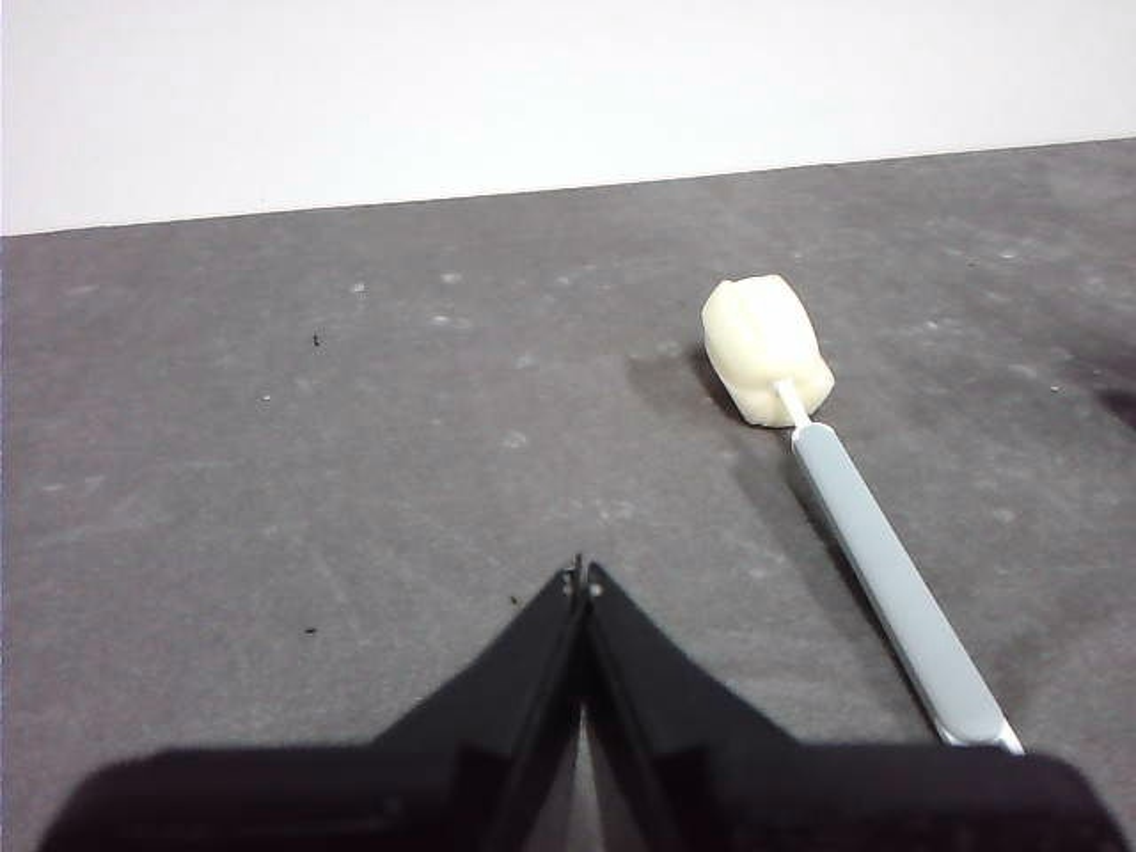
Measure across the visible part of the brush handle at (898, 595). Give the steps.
Physical span ≈ 1.9 cm
Opposite edges: (875, 608), (923, 582)
Apparent span = sqrt((923 - 875)^2 + (608 - 582)^2) = 55 px
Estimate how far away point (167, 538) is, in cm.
32.8
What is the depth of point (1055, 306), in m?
0.524
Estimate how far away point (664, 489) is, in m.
0.355
